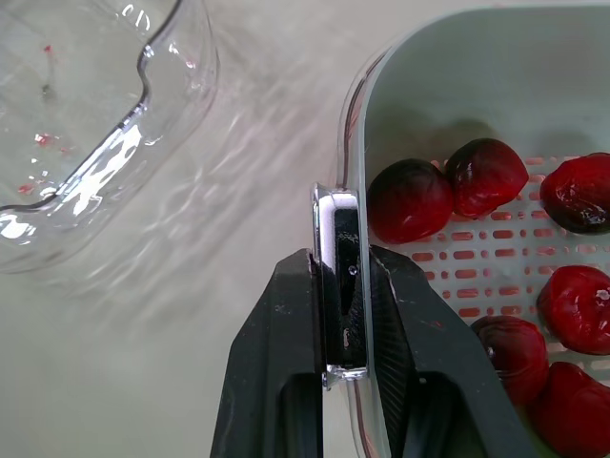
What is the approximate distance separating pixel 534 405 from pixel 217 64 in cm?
19.2

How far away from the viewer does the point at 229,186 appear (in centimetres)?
17.4

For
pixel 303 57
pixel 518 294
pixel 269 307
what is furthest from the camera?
pixel 303 57

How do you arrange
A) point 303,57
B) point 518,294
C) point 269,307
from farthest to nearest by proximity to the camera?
point 303,57 > point 518,294 > point 269,307

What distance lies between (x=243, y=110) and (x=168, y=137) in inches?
1.48

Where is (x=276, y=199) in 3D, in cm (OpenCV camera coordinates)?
(-1.4, -1.5, 17.8)

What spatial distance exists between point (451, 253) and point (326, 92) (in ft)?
0.316

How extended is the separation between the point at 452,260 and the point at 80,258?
0.160 metres

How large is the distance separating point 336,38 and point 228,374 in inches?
6.86

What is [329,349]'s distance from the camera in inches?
3.14

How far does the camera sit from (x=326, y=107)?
0.182 m

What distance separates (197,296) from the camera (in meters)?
0.170

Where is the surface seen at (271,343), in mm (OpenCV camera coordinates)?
(-6, 18, 62)

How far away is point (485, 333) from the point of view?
0.132m

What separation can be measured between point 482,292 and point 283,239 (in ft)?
0.287

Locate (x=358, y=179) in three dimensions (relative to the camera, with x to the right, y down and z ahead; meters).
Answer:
(0.012, -0.011, 0.084)

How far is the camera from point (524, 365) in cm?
12.4

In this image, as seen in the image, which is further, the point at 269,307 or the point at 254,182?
the point at 254,182

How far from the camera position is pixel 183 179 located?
0.565 feet

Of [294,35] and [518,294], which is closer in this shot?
[518,294]

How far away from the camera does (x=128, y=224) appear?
0.169m

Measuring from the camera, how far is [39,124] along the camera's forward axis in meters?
0.174
